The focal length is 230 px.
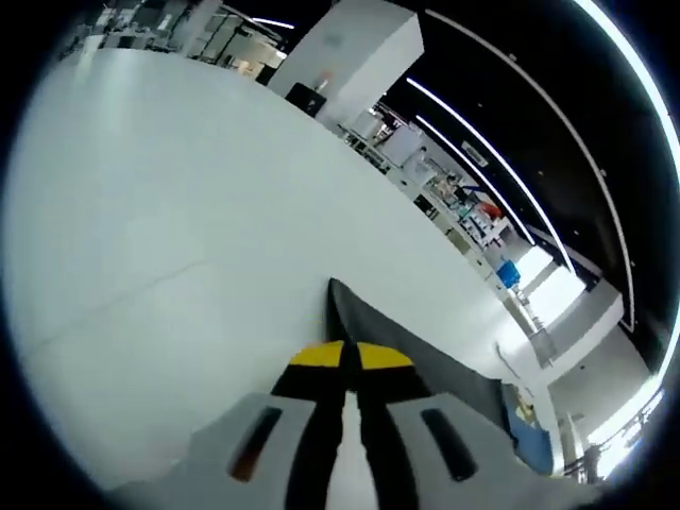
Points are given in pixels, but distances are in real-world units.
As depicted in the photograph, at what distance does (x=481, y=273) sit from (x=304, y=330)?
8.336 ft

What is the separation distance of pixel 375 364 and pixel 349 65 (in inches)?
105.42

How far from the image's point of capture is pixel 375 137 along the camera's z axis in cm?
225.8

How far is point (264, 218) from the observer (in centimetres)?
19.1

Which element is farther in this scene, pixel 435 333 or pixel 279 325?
pixel 435 333

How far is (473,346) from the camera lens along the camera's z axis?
30.2cm

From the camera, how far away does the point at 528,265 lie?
515.1 cm

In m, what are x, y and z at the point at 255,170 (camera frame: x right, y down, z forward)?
(-0.112, -0.094, 0.241)

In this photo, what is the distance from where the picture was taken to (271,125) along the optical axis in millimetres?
427

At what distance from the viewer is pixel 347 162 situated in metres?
0.639

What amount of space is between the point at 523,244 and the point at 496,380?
752.7 cm

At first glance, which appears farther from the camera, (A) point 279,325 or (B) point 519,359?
(B) point 519,359

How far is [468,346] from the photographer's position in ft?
0.946

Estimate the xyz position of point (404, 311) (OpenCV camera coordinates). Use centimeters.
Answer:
(6.2, 7.0, 23.9)

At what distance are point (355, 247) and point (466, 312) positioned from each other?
29.5 cm

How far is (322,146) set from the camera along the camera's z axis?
0.584 meters
